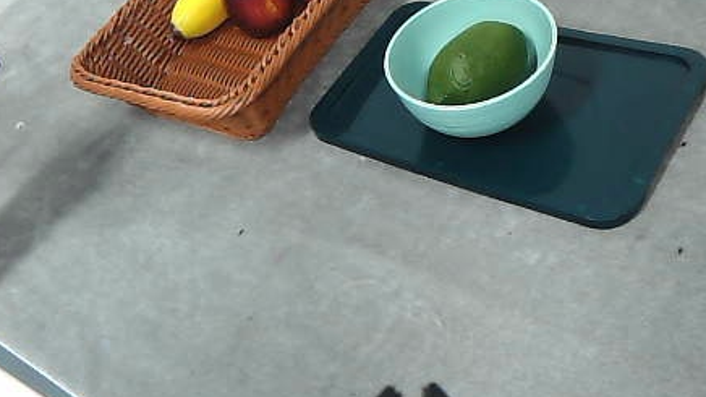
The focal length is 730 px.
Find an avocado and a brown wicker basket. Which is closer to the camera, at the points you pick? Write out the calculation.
Avocado: pixel (483, 62), depth: about 49.0 cm
Brown wicker basket: pixel (130, 70), depth: about 62.8 cm
Compare the depths: 49.0 < 62.8
Answer: avocado
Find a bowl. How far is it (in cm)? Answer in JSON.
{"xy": [418, 41], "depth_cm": 52.9}
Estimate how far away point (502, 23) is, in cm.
50.7
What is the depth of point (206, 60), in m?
0.643
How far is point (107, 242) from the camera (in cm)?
55.4
